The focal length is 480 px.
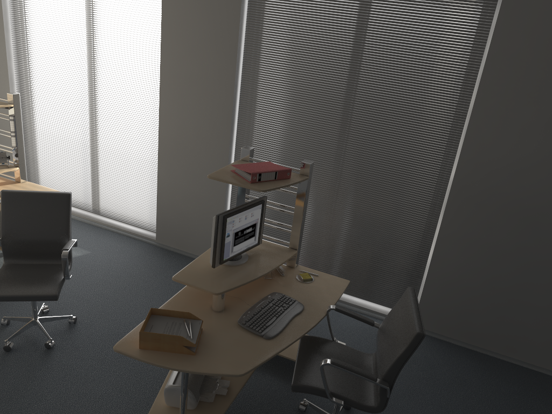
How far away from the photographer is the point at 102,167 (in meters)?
5.29

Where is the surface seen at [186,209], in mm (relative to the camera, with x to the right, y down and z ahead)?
(-921, 25, 4935)

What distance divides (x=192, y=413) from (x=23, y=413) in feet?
3.65

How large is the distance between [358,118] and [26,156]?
4.04m

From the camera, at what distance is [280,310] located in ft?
10.1

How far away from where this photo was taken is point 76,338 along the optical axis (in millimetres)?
3705

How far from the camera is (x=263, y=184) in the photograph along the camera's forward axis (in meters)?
3.09

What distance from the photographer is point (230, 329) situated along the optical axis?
2.86 metres

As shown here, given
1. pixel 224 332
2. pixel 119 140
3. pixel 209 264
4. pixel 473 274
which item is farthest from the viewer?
pixel 119 140

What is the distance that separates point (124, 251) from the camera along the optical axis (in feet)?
16.5

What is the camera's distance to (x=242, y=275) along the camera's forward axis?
314 cm

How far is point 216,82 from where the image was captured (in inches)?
171

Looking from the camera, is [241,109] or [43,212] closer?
[43,212]

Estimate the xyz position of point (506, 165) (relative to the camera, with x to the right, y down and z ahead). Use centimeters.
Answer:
(175, -32, 363)

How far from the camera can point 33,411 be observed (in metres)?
3.03

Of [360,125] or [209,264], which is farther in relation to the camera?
[360,125]

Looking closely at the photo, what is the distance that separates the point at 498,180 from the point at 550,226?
513 mm

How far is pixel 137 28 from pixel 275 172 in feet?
8.44

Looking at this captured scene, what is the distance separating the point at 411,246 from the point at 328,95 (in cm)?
150

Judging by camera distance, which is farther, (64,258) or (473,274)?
(473,274)

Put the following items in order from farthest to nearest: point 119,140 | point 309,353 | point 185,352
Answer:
1. point 119,140
2. point 309,353
3. point 185,352

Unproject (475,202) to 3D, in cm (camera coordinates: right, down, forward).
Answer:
(159, -4, 379)

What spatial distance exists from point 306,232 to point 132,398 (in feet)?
6.91
